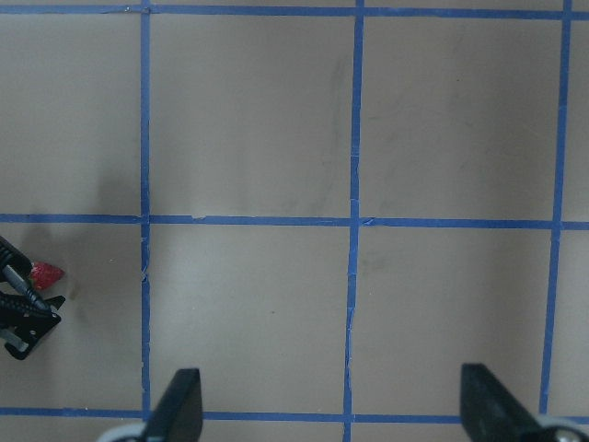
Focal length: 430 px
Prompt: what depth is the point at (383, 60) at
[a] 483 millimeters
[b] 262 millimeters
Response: a

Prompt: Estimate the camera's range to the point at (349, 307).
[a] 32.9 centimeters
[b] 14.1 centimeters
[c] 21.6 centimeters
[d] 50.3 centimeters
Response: d

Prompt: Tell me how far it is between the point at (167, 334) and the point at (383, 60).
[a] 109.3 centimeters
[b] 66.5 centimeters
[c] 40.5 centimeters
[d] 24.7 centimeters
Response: c

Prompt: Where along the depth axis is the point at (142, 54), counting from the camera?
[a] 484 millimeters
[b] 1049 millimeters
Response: a

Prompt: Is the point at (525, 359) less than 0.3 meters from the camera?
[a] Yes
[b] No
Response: b

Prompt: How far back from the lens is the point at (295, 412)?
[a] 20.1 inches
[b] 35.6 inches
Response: a

